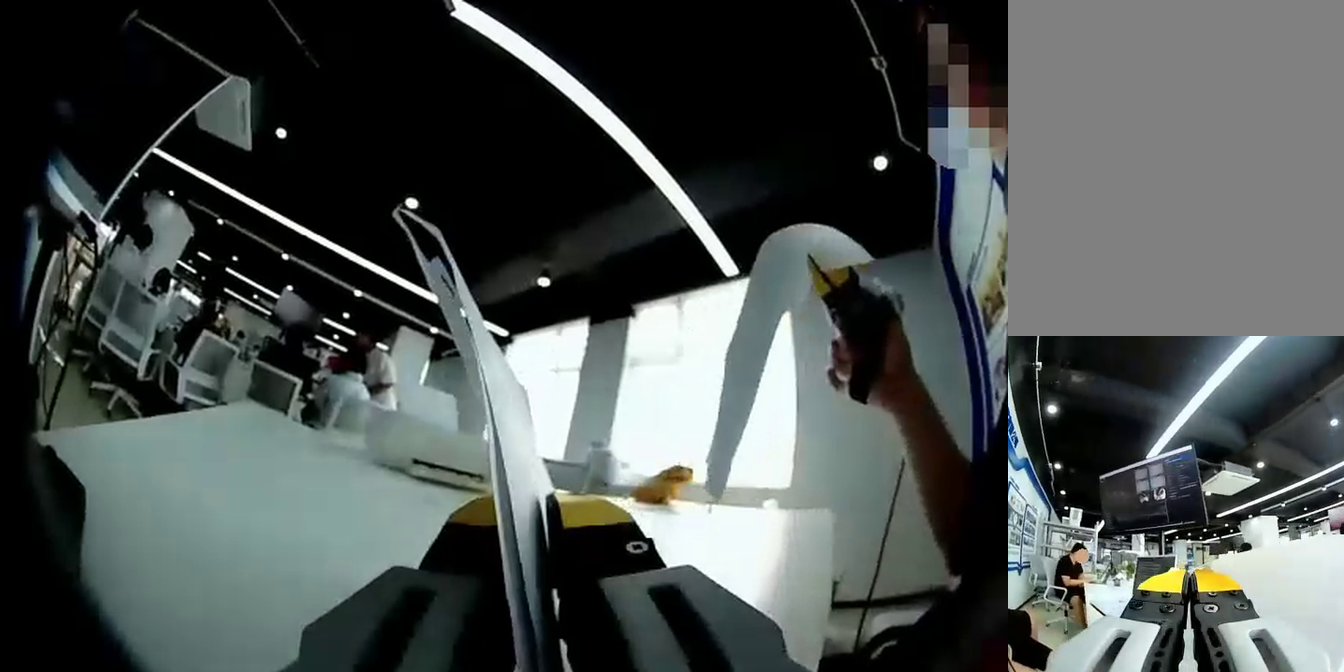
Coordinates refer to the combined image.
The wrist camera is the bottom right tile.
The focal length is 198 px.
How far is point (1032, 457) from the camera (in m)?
2.513
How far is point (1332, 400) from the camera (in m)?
2.184
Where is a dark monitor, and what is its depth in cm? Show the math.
Position in the image: (1153, 488)
Opposite edges: (1145, 460), (1157, 528)
Span in pixels = sqrt((1157 - 1145)^2 + (528 - 460)^2) = 69 px
True span: about 32.7 cm
Distance from the camera = focal length * true span / span in pixels = 198 * 32.7 / 69 = 93.8 cm
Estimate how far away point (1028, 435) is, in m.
2.112
